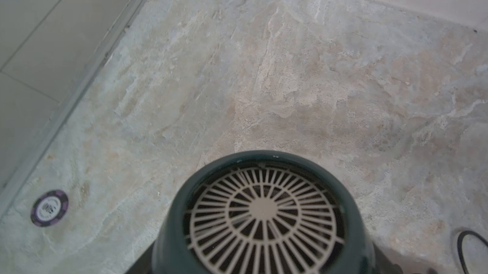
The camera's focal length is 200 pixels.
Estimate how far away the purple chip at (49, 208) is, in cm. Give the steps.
True size ≈ 4.0 cm
Edges: (38, 197), (60, 219)
Apparent size = √((60 − 38)² + (219 − 197)²) = 31 px
Depth = focal length × true size / apparent size = 200 × 4.0 / 31 = 25.8 cm
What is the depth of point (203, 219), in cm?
6.8
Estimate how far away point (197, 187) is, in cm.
7.8
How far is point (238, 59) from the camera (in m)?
0.342
